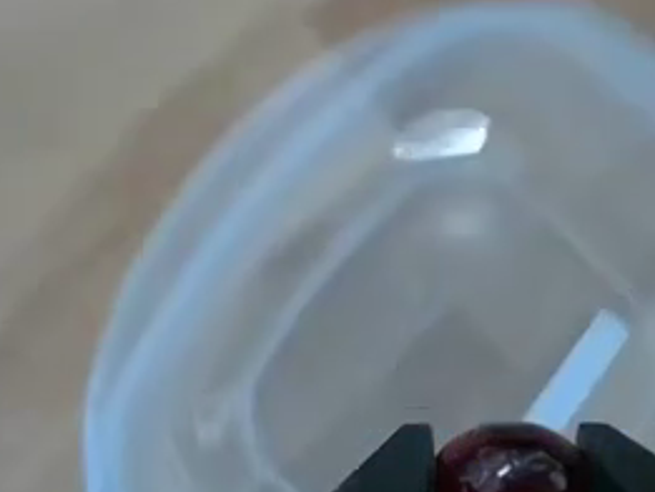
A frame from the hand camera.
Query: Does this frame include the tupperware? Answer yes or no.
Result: yes
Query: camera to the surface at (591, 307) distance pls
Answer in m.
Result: approximately 0.224 metres
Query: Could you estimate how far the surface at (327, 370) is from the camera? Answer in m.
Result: approximately 0.216 metres
